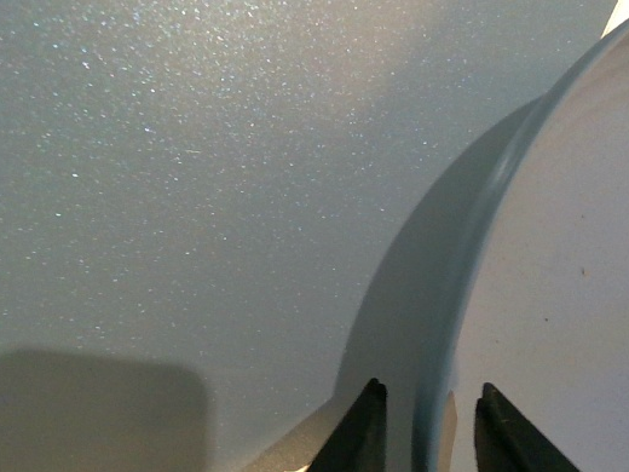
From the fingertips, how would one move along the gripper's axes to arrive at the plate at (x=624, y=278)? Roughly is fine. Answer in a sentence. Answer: From the current fingertip position, the plate at (x=624, y=278) is reached by moving 6 cm right, 1 cm up and 4 cm forward.
